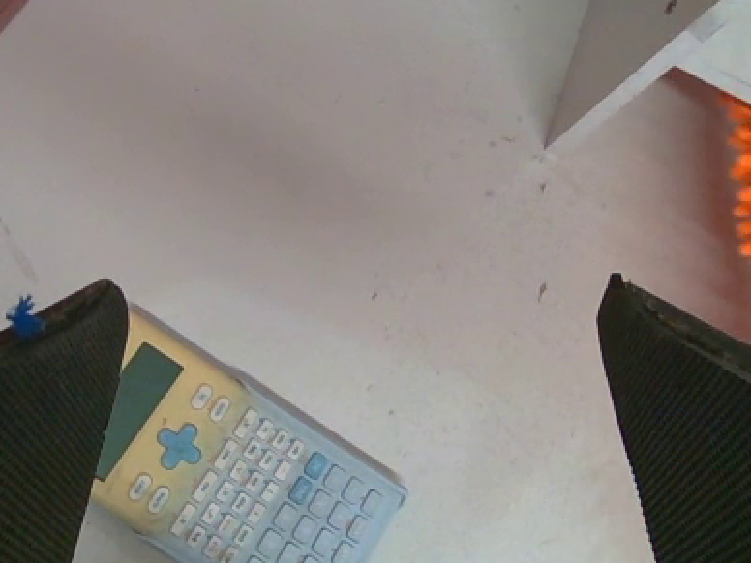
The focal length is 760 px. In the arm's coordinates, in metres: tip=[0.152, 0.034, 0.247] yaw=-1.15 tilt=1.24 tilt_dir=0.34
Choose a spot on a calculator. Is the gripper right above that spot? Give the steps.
Calculator: pixel (277, 511)
Going straight down, the gripper lands at: (245, 406)
Error right in the image ≈ 0.016 m
Error up in the image ≈ -0.047 m
Image right, in the arm's axes = (cos(yaw), sin(yaw)) = (cos(-1.15), sin(-1.15)) = (0.408, -0.913)
Image up, in the arm's axes = (-sin(yaw), cos(yaw)) = (0.913, 0.408)
Move = error right · image right + error up · image up = 0.016 · (0.408, -0.913) + (-0.047) · (0.913, 0.408) = (-0.036, -0.034) m
Target = tip + move = (0.152, 0.034) + (-0.036, -0.034) = (0.116, 0.000) m
Distance to move = √((-0.036)² + (-0.034)²) = 0.050 m
Lined up (within 0.02 m)? 0.050 ≥ 0.02, so no
